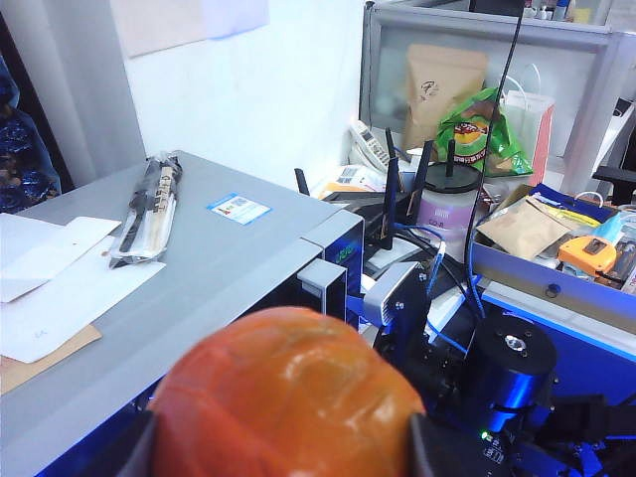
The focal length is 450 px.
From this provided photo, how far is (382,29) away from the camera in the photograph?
120.8 centimetres

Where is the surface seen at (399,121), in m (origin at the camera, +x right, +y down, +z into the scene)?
(0.212, -0.341, 1.306)

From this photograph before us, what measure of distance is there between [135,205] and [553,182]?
0.949m

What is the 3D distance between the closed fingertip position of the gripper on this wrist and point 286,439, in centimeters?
0.9

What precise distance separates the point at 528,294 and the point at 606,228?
0.650 ft

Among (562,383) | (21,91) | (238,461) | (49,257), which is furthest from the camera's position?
(562,383)

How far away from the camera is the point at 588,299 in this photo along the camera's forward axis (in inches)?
28.54

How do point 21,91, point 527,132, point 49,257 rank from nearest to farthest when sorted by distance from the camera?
point 49,257 → point 21,91 → point 527,132

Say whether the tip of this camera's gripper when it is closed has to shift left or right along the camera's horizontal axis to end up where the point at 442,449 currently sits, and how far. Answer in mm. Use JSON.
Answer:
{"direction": "right", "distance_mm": 30}

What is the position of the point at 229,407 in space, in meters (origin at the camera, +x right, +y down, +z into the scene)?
(-0.020, 0.034, 0.091)

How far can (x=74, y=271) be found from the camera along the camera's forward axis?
1.353ft

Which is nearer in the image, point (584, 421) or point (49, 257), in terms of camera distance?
point (584, 421)

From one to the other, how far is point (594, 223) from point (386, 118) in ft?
2.160

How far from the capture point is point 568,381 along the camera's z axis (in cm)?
76.7

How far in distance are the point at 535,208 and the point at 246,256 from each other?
2.102 feet

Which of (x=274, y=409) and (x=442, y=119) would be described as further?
(x=442, y=119)

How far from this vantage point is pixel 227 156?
846 millimetres

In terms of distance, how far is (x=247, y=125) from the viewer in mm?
861

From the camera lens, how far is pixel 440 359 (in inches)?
15.89

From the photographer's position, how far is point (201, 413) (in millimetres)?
91

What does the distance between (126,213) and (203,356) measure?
444 mm

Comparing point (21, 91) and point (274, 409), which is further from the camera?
point (21, 91)

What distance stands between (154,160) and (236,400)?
548 mm

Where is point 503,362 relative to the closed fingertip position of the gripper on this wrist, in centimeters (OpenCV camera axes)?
(13.8, 5.1, 23.4)

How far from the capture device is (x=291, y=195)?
0.543 meters

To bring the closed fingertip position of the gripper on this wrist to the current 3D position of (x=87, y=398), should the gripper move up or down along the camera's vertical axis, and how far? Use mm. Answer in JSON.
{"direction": "down", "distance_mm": 70}

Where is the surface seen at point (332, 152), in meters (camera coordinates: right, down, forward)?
(0.015, -0.219, 1.130)
